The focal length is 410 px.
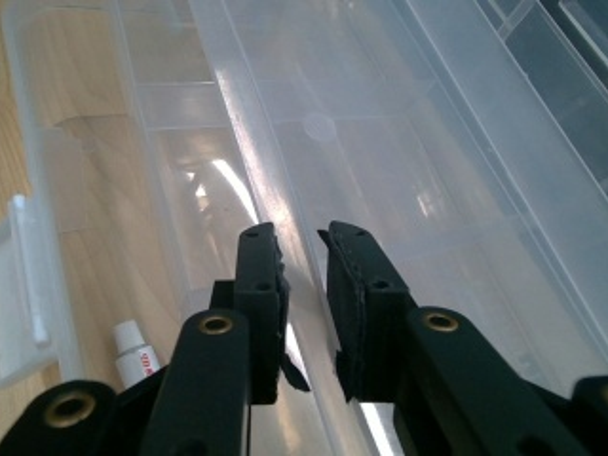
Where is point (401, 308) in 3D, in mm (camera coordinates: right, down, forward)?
(17, 15, 76)

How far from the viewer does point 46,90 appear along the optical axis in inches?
11.49

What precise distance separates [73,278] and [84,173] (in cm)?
7.7

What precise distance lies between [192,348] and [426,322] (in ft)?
0.13

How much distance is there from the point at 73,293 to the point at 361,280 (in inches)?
8.65

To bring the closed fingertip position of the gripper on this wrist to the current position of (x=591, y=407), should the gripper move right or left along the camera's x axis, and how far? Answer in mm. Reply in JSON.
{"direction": "right", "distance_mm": 38}

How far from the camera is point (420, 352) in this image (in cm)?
6.5

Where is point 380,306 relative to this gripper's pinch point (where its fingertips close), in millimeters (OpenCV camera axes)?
(15, 8, -37)

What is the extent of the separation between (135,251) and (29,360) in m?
0.12

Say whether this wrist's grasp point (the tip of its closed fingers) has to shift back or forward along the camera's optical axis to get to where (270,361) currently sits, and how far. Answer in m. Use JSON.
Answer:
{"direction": "back", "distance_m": 0.035}

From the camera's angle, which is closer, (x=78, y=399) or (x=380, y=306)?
(x=78, y=399)

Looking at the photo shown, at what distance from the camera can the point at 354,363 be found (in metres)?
0.08

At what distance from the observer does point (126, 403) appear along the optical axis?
0.06 metres

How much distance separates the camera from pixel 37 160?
0.548ft

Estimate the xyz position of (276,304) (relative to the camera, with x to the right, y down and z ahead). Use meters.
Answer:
(-0.005, 0.014, 0.077)

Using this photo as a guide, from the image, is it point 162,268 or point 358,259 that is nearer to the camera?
point 358,259

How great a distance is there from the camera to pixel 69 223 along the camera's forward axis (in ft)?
0.83

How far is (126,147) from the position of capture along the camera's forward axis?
0.972 feet

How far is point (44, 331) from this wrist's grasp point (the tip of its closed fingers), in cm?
10.0

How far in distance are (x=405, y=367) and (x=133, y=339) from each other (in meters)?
0.19

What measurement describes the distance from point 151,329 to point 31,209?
0.12 metres

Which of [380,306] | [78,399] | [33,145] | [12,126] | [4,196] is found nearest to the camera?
[78,399]

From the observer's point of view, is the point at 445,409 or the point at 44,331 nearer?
the point at 445,409

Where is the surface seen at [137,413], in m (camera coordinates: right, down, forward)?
(-0.026, 0.029, 0.063)

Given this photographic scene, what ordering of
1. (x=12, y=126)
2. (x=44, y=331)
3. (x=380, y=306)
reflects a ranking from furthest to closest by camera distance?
(x=12, y=126) > (x=44, y=331) > (x=380, y=306)

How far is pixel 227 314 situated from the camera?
0.07m

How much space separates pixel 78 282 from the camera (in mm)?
241
